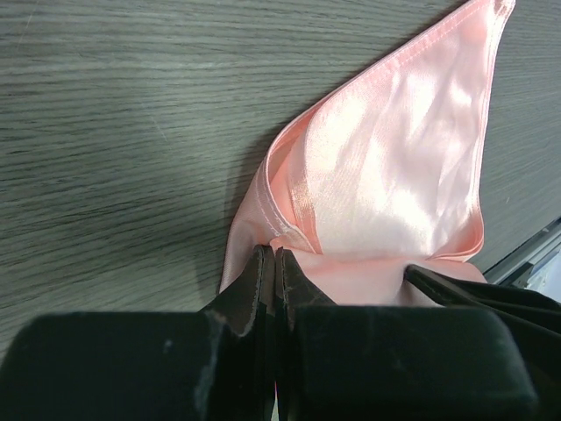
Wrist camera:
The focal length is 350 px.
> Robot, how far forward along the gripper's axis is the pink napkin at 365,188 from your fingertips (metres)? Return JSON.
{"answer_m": 0.044}
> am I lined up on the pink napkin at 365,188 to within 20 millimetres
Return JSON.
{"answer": false}
